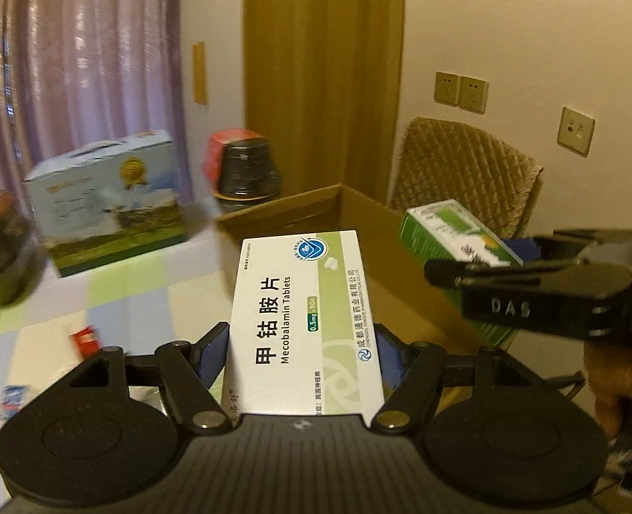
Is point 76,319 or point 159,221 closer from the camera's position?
point 76,319

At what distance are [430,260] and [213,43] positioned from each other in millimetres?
884

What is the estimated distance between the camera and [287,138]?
0.754 meters

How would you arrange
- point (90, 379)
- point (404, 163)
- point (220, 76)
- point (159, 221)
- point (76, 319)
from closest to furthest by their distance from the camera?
point (90, 379)
point (76, 319)
point (159, 221)
point (220, 76)
point (404, 163)

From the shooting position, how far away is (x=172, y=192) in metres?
0.499

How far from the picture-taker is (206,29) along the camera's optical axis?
0.736m

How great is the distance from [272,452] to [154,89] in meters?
1.464

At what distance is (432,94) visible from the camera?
77.3cm

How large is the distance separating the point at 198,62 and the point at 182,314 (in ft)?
2.777

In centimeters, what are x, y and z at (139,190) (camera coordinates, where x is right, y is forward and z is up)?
(-29.7, 46.2, 11.2)

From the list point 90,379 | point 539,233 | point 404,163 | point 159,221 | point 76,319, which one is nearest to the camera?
point 90,379

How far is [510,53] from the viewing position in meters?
0.528

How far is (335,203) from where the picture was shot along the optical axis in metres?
0.492

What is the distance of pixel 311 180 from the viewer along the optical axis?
86.9 centimetres

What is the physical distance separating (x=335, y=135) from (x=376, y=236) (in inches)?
18.96

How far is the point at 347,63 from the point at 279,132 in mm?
272

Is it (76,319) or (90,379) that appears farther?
(76,319)

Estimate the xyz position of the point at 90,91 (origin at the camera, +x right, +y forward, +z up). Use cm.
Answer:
(-95.7, 94.8, 70.8)

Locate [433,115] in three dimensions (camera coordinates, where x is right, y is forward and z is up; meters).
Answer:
(0.342, 0.802, 0.404)

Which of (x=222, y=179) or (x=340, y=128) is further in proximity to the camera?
(x=340, y=128)

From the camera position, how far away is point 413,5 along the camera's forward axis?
68.0 cm

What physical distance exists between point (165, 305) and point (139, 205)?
0.186 meters

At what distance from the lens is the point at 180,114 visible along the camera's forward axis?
4.035 feet
